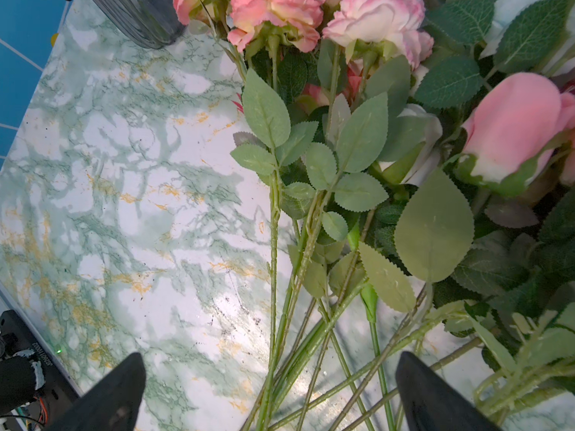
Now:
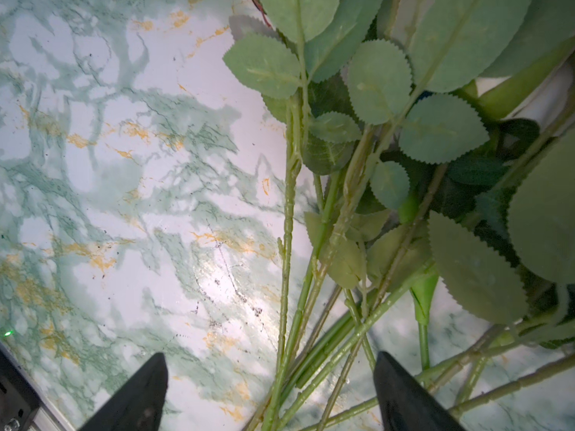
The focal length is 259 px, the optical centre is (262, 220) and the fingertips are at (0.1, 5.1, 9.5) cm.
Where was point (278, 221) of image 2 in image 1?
[269, 252]
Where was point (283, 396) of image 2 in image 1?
[277, 389]
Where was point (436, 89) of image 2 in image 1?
[350, 171]
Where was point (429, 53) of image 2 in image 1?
[345, 152]
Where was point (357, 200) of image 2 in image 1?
[316, 235]
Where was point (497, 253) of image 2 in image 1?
[395, 265]
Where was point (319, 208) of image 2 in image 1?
[297, 242]
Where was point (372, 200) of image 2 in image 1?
[327, 235]
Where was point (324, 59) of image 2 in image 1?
[288, 153]
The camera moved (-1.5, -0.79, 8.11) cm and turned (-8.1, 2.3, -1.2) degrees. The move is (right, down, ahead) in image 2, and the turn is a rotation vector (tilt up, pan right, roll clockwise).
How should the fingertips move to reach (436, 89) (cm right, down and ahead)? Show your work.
In image 1: (350, 171)
Lens distortion: small
Corrected for the turn = (350, 171) rotated by (8.1, -2.3, 1.2) degrees = (343, 135)
Disparity in x = 343 - 436 = -93 px
Pixels from centre = 343 - 262 = 81 px
Depth = (focal length * move right - pixels from centre * move ahead) / disparity = (259 * (-1.5) - 81 * 8.11) / (-93) = (-388.5 - 656.91) / (-93) = -1045.41 / (-93) = 11.2 cm
Right of the camera ~ 7.5 cm
Down from the camera ~ -5.3 cm
From the fingertips = (right, down, depth) - fingertips = (7.5, -5.3, 11.2) - (0.1, 5.1, 9.5) = (7.4, -10.4, 1.7) cm
If I closed now, would that point be between the fingertips? no
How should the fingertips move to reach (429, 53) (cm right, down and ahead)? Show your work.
In image 1: (345, 152)
Lens distortion: small
Corrected for the turn = (345, 152) rotated by (8.1, -2.3, 1.2) degrees = (339, 114)
Disparity in x = 339 - 429 = -90 px
Pixels from centre = 339 - 262 = 77 px
Depth = (focal length * move right - pixels from centre * move ahead) / disparity = (259 * (-1.5) - 77 * 8.11) / (-90) = (-388.5 - 624.47) / (-90) = -1012.97 / (-90) = 11.3 cm
Right of the camera ~ 7.3 cm
Down from the camera ~ -6.8 cm
From the fingertips = (right, down, depth) - fingertips = (7.3, -6.8, 11.3) - (0.1, 5.1, 9.5) = (7.2, -11.9, 1.8) cm
If I closed now, would that point be between the fingertips? no
